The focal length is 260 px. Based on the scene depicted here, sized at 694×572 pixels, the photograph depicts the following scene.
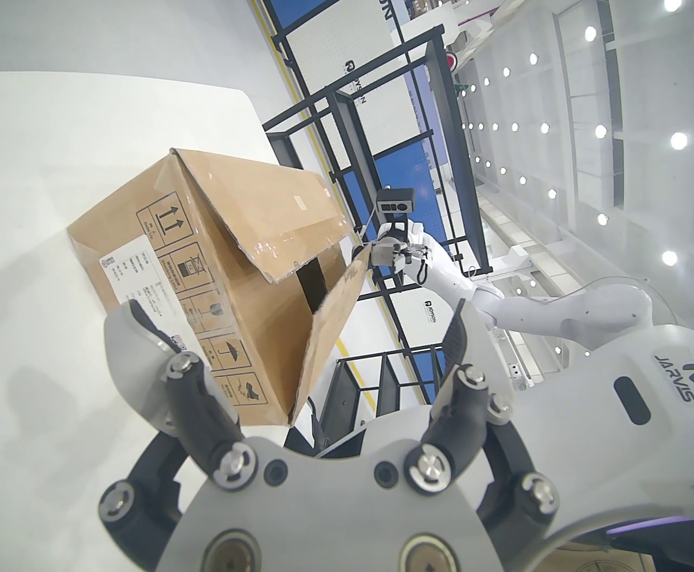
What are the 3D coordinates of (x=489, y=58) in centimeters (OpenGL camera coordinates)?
(315.0, 463.1, -479.9)

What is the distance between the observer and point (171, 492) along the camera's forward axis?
0.228ft

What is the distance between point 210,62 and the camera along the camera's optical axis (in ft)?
4.839

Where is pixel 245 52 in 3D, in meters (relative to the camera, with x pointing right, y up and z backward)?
(-0.650, 1.797, -1.858)

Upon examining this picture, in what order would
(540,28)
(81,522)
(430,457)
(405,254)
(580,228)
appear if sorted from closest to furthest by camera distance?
(430,457) < (81,522) < (405,254) < (540,28) < (580,228)

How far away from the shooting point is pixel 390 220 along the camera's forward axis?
0.537 m

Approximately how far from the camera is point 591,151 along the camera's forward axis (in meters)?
3.832

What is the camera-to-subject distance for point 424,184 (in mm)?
2783

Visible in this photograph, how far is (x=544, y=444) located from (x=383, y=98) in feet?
9.794

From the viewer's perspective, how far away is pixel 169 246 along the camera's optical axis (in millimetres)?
193

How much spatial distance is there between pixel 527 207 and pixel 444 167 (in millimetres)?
4278

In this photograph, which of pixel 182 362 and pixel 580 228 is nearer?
pixel 182 362

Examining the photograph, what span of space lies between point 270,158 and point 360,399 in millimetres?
1992

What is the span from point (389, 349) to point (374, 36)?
320.6 cm

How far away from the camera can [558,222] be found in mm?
5043

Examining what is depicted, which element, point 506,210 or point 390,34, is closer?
point 390,34

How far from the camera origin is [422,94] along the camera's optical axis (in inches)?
93.18

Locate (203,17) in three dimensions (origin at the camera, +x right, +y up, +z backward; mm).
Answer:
(-809, 1714, -1482)

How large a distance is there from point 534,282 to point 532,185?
2104mm

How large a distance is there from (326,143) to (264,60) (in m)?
0.960

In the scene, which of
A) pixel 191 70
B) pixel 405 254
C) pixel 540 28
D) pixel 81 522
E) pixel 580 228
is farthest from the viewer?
pixel 580 228

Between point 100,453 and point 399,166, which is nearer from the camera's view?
point 100,453

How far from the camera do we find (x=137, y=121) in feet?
1.058
